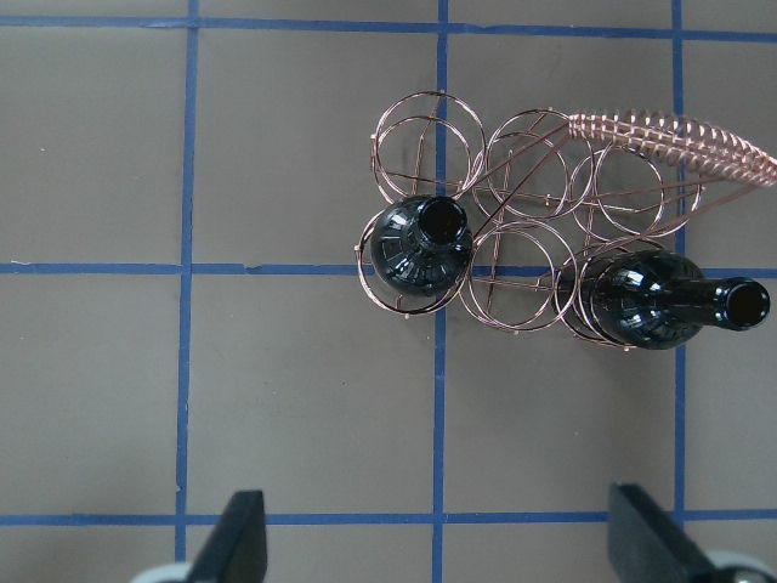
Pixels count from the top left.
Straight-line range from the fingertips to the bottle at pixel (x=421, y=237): 158 millimetres.
